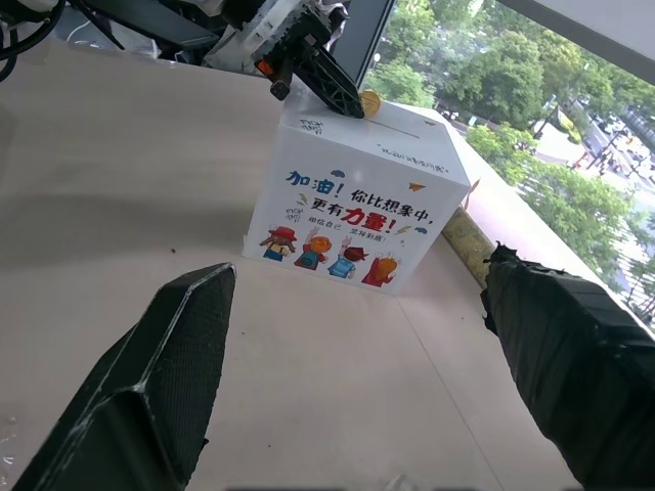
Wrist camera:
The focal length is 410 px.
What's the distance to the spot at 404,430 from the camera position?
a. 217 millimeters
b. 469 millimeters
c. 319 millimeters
c.
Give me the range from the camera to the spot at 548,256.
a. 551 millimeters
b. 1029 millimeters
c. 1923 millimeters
a.
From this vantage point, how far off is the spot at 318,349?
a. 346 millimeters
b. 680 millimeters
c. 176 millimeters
a.
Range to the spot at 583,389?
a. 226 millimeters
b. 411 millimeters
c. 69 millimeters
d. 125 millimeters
c.
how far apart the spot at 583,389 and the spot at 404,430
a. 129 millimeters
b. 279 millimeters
b.
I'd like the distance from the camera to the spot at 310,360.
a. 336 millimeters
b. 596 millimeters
a.
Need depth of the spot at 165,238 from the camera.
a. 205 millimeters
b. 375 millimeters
b.
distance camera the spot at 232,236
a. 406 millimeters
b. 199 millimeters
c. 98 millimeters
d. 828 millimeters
a.
